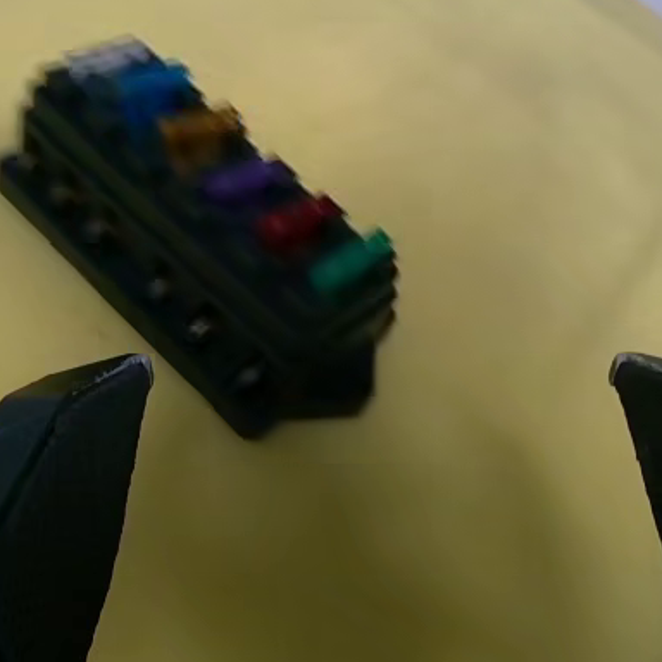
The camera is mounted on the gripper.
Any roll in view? no
At which pixel can you see the fuse box, and how far away, in centimetres? If it isn't there, say 'null'. [200, 266], 15.3 cm
